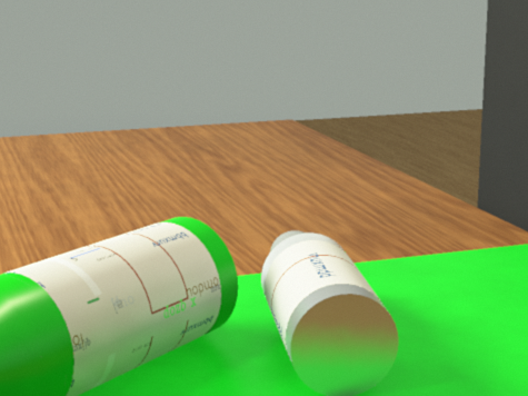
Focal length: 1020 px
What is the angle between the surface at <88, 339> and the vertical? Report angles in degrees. 10 degrees
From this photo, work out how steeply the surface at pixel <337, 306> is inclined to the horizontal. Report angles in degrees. 90 degrees
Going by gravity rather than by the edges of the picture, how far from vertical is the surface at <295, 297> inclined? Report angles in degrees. 40 degrees
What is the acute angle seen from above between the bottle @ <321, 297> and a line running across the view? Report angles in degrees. 82 degrees
